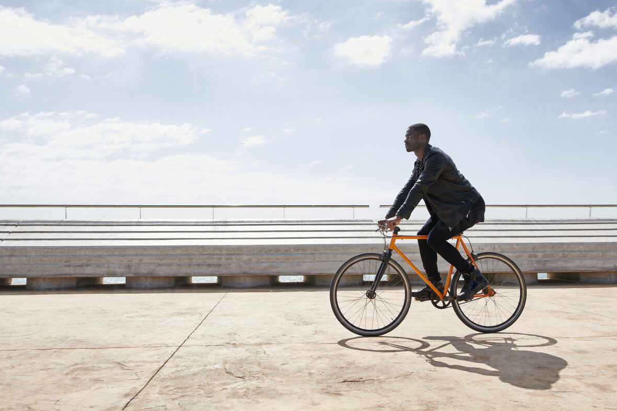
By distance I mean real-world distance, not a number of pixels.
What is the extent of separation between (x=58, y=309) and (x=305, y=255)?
12.5 feet

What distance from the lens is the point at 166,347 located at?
4222 mm

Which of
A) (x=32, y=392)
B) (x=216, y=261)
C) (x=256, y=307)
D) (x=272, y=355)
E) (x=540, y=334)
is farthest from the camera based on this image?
(x=216, y=261)

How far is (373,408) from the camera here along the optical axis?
2.79 m

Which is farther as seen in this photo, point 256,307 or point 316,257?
point 316,257

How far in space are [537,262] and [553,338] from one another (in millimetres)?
4540

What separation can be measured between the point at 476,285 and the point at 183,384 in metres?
2.96

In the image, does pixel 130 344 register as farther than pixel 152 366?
Yes

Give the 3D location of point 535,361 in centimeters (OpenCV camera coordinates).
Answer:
(173, 119, 376)

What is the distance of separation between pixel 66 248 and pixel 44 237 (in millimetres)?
673

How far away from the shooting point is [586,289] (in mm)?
8102

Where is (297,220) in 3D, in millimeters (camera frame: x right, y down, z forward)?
(-214, 285, 9381)

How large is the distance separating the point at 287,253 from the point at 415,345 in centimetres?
426

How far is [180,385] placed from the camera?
10.5 ft

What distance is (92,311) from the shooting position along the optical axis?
20.1ft

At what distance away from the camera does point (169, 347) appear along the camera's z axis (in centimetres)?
420

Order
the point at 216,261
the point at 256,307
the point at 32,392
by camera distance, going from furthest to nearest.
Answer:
the point at 216,261
the point at 256,307
the point at 32,392

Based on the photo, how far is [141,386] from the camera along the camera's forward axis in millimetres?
3192

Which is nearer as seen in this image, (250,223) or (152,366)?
(152,366)

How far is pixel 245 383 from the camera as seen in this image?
325 centimetres

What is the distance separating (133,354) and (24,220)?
638 centimetres

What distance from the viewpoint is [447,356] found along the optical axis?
393cm

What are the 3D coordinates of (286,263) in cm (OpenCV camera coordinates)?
(-37, 99, 833)
